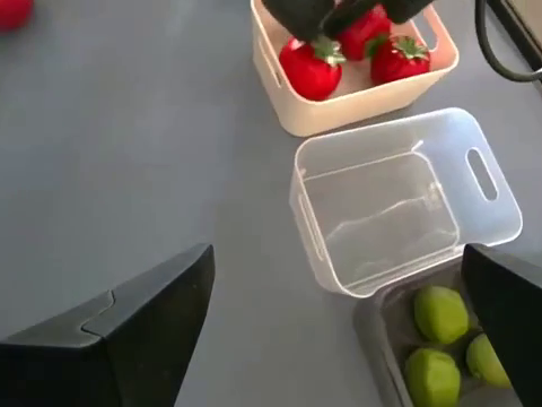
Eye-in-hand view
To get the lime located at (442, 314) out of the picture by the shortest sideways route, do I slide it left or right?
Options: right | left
right
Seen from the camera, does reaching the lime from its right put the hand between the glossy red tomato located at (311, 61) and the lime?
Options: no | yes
no
